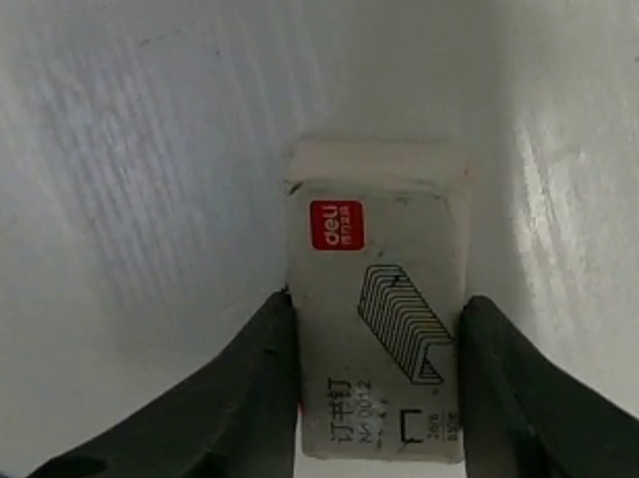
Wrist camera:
If I'm looking through this camera, how far away is the point at (81, 303)?
[A] 0.158 m
[B] 0.228 m
A
Distance from the point at (50, 203) to the point at (412, 286)?
[A] 0.129 m
[B] 0.067 m
B
Where along the depth axis is the point at (17, 13), counting from the camera?
[A] 0.039 m
[B] 0.021 m
[C] 0.137 m
[D] 0.073 m
C
Say the depth of the point at (513, 94).
[A] 0.093 m
[B] 0.137 m
[C] 0.063 m
B
What is the direct line distance between the point at (81, 303) and the point at (17, 13)?
[A] 0.054 m
[B] 0.089 m
A
Estimate the camera's range to the point at (50, 203).
[A] 0.286 m
[B] 0.150 m
B
